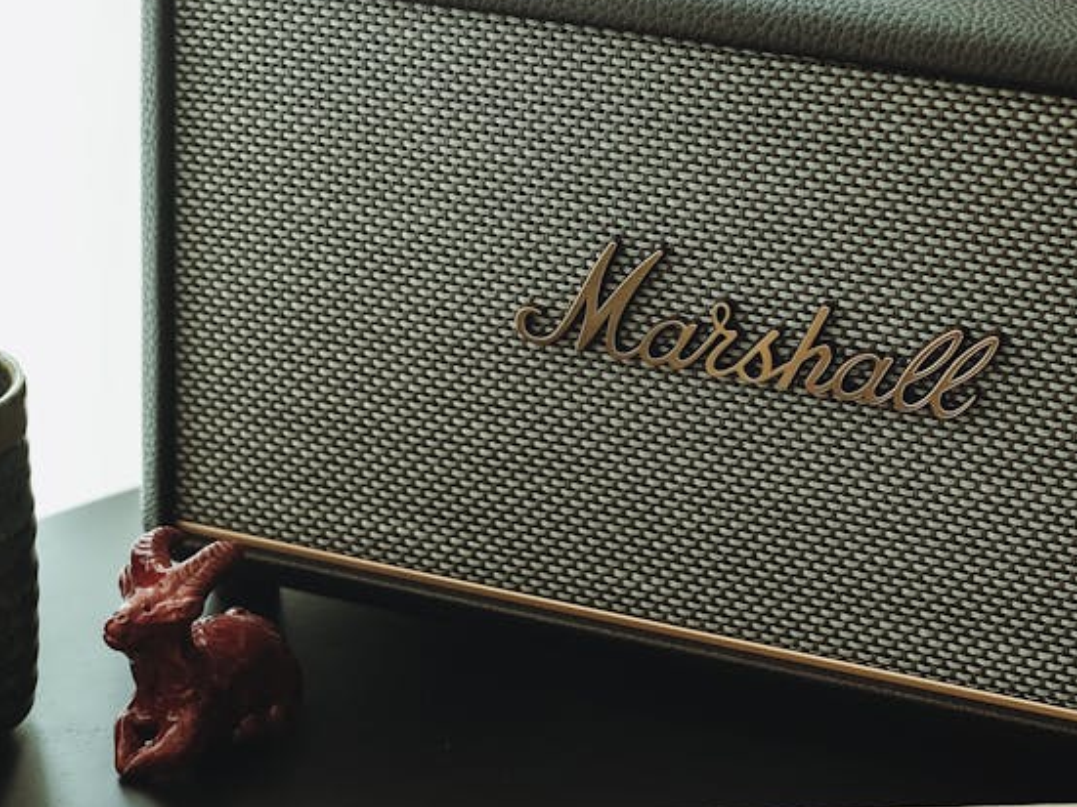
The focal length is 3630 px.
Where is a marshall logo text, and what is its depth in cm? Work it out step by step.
Location: (759, 356)
Edge pixels: (524, 309), (974, 387)
Span in the image = √((974 − 524)² + (387 − 309)²) = 457 px
True span ≈ 11.0 cm
Distance from the camera = focal length × true span / span in the image = 3630 × 11.0 / 457 = 87.4 cm
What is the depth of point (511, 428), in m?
0.910
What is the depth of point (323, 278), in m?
0.917
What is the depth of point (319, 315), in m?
0.921
